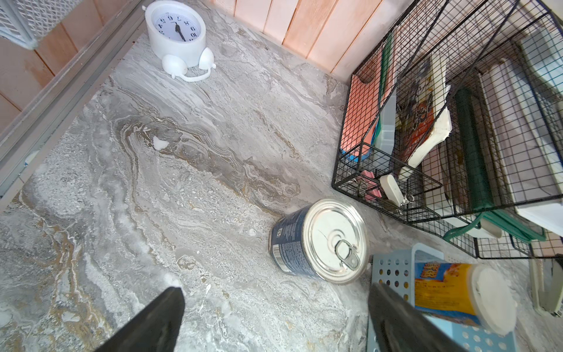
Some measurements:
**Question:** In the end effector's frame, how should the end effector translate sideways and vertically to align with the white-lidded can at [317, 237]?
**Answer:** Right 0.043 meters, then down 0.057 meters

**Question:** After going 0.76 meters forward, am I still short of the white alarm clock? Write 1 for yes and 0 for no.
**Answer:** 0

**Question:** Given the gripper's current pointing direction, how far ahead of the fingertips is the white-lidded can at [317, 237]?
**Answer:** 0.098 meters

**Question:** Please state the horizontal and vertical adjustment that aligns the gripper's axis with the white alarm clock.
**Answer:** Left 0.164 meters, then up 0.155 meters

